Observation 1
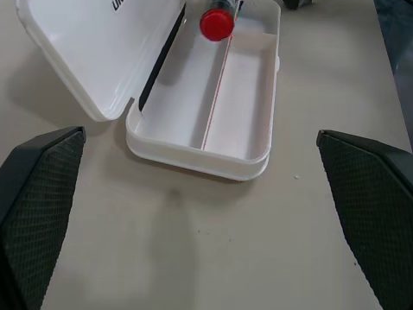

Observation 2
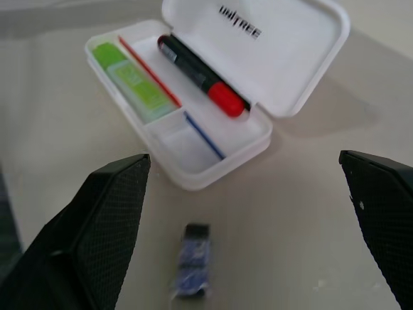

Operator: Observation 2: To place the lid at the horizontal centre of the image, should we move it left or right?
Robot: left
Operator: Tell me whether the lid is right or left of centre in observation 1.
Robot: left
